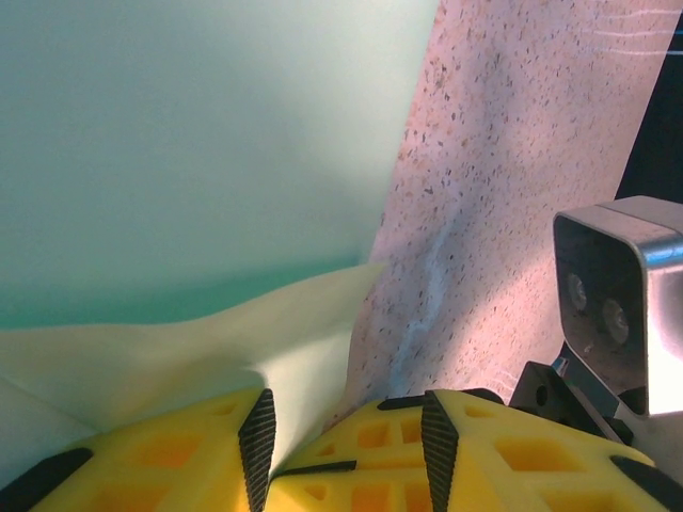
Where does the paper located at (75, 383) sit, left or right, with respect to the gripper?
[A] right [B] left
B
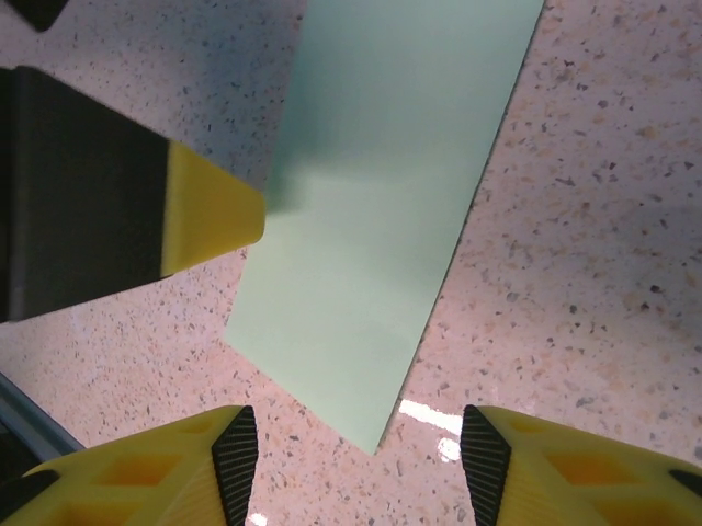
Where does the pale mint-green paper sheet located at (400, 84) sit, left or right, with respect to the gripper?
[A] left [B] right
B
